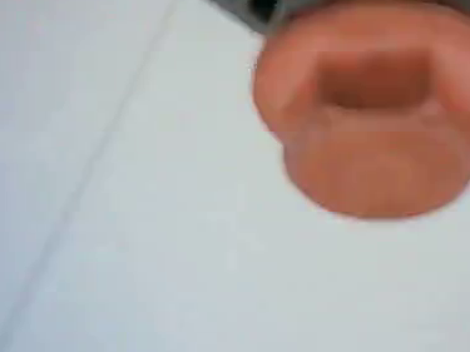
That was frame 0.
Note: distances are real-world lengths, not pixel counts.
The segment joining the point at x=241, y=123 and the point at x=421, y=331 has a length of 0.13 meters.
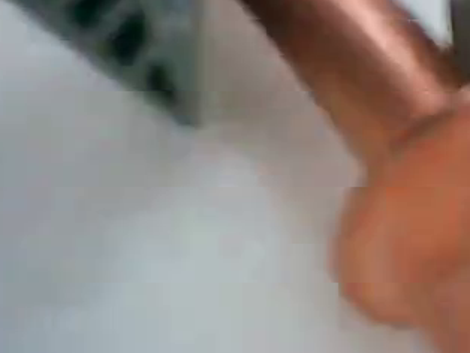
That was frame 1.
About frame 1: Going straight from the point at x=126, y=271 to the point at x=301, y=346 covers 0.04 meters.
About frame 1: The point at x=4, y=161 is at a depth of 0.14 meters.
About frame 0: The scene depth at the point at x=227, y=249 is 0.27 meters.
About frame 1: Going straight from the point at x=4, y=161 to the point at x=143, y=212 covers 0.03 meters.
